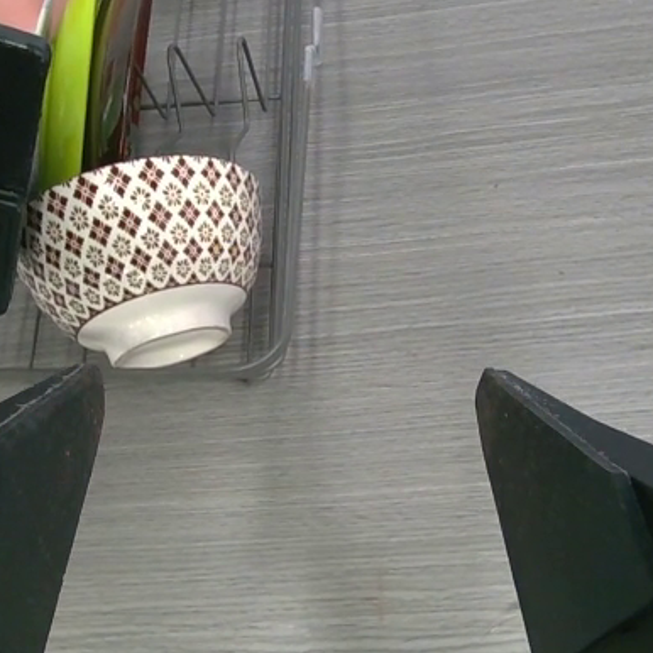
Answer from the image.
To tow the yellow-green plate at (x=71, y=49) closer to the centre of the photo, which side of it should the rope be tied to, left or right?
right
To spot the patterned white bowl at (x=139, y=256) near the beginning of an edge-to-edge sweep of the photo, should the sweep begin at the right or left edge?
left
